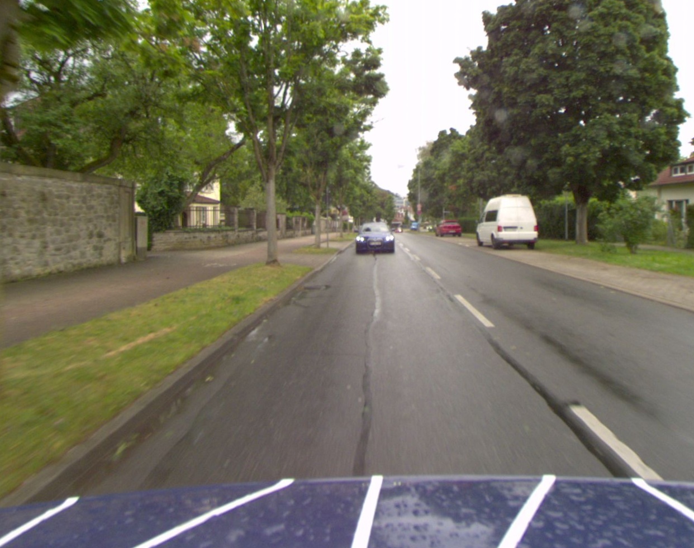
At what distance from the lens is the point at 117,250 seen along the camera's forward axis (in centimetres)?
1469

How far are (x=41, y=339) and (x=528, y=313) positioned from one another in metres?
7.08

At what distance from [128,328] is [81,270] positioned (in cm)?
674

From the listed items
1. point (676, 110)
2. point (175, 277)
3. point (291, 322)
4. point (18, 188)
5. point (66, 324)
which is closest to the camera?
point (66, 324)

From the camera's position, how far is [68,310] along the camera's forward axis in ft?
28.4

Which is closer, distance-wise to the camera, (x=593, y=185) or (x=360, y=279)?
(x=360, y=279)

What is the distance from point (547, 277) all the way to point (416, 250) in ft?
38.3

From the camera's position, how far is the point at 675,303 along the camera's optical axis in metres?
8.59

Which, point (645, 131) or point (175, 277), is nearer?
point (175, 277)

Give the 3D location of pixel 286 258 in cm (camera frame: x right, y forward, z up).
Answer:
(-233, 2034, 69)

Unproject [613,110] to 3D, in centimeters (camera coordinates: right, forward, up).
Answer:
(1123, 2012, 687)

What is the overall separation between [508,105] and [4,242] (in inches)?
734

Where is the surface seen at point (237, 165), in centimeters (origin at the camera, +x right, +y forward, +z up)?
(-601, 2821, 608)

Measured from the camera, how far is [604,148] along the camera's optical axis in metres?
18.8

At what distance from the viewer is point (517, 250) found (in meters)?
21.5

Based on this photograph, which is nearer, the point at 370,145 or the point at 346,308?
the point at 346,308

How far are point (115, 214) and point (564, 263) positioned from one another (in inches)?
527

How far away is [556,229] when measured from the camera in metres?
37.0

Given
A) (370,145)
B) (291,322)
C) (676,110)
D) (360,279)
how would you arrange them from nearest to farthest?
(291,322) → (360,279) → (676,110) → (370,145)

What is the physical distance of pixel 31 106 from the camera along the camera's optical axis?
545 inches

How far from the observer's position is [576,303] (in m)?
9.08

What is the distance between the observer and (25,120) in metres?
12.2

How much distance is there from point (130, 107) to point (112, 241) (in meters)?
3.69
